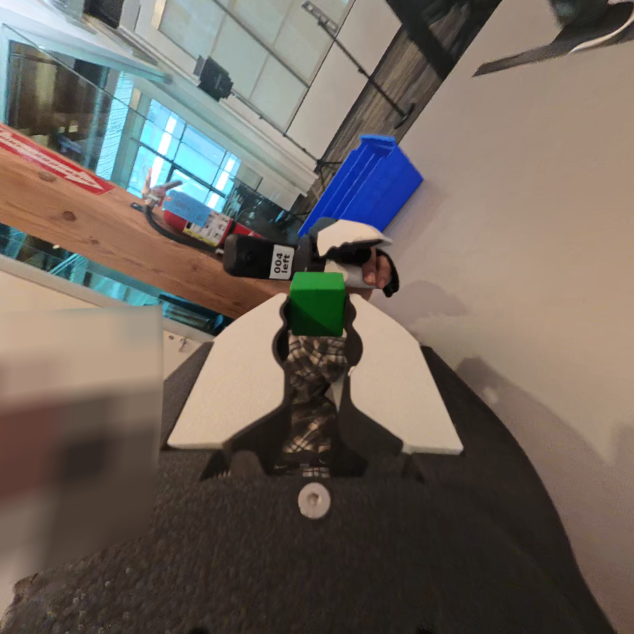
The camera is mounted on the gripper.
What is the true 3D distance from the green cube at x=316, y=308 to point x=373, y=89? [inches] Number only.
199.1
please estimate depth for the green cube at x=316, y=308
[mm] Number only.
123
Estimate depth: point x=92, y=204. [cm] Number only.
68.7
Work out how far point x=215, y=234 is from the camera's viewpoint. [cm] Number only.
80.3
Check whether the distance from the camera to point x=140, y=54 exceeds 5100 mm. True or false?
False
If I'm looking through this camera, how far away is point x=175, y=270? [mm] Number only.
809
